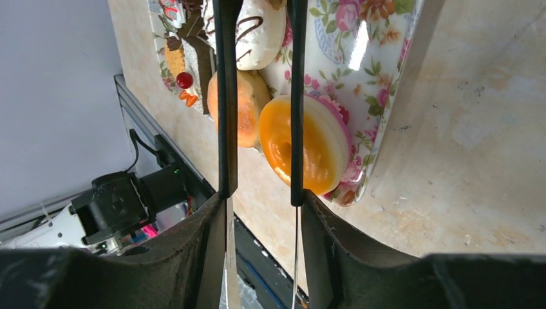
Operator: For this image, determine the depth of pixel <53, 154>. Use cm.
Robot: I'd estimate 60.1 cm.
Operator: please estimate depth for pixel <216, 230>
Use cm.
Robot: The camera is 10.1 cm from pixel <216, 230>.
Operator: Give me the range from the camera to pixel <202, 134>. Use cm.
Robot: Roughly 36.1 cm.
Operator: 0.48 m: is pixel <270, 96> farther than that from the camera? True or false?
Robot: false
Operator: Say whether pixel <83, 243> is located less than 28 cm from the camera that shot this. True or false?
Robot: false
